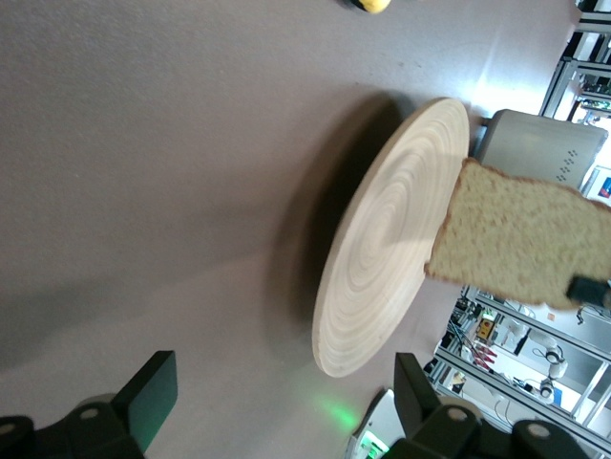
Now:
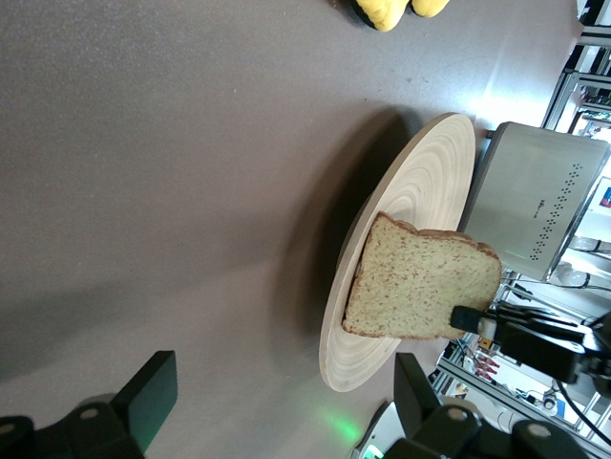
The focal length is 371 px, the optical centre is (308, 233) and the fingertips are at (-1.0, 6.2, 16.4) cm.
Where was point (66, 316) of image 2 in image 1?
[57, 305]
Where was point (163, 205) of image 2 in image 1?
[151, 186]
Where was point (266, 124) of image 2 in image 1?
[255, 107]
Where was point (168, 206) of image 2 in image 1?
[156, 187]
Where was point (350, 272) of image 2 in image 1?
[342, 256]
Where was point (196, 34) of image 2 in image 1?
[180, 13]
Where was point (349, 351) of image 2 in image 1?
[344, 337]
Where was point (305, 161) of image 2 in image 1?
[295, 145]
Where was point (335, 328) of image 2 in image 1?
[328, 313]
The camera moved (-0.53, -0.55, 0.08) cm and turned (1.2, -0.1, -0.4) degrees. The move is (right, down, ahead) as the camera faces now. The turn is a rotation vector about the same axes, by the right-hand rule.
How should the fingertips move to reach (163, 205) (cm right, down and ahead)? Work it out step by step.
In image 1: (151, 186)
Lens distortion: small
Corrected for the turn = (151, 186) rotated by (-1.2, 0.1, 0.4) degrees = (152, 193)
Parallax in y = 193 - 205 = -12 px
Pixels from centre = 193 - 233 = -40 px
Depth = (focal length × move down - pixels from centre × move ahead) / parallax = (371 × (-0.55) - (-40) × 0.08) / (-12) = (-204.05 - (-3.2)) / (-12) = -200.85 / (-12) = 16.7 cm
Right of the camera = (x - centre x) × depth / focal length = (163 - 308) × 16.7 / 371 = -6.5 cm
Down from the camera = (y - centre y) × depth / focal length = (205 - 233) × 16.7 / 371 = -1.3 cm
Offset = (right, down, depth) - fingertips = (-6.5, -1.3, 16.7) - (-1.0, 6.2, 16.4) = (-5.5, -7.5, 0.3) cm
Would closing now pinch that exact spot? no
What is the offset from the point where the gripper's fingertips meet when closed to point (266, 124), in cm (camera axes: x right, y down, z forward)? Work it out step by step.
In image 1: (255, 107)
Lens distortion: small
Corrected for the turn = (255, 107) rotated by (-1.2, 0.1, 0.4) degrees = (257, 115)
Parallax in x = 257 - 266 = -9 px, too small to triangulate
Depth ≈ 20.5 cm
Right of the camera = (x - centre x) × depth / focal length = (266 - 308) × 20.5 / 371 = -2.3 cm
Down from the camera = (y - centre y) × depth / focal length = (124 - 233) × 20.5 / 371 = -6.0 cm
Offset = (right, down, depth) - fingertips = (-2.3, -6.0, 20.5) - (-1.0, 6.2, 16.4) = (-1.3, -12.2, 4.1) cm
Would closing now pinch that exact spot? no
